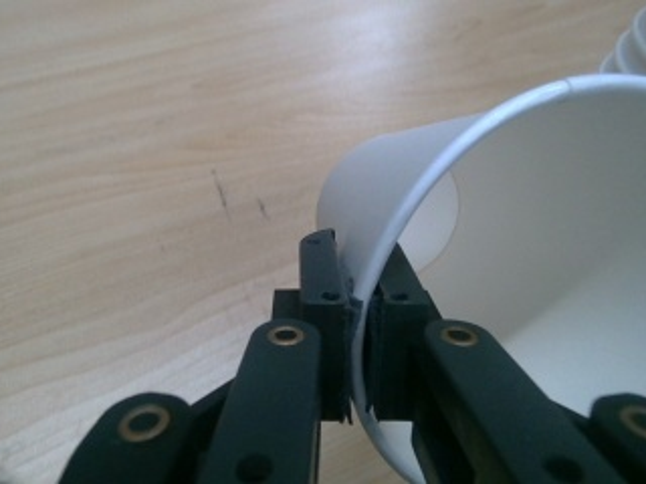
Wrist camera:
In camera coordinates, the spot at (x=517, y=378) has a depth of 6 centimetres.
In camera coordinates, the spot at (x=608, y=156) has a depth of 12 centimetres.
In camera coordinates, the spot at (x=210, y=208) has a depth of 26 centimetres.
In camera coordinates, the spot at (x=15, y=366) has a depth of 21 centimetres.
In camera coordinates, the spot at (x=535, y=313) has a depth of 17 centimetres.
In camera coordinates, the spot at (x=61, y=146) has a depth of 28 centimetres.
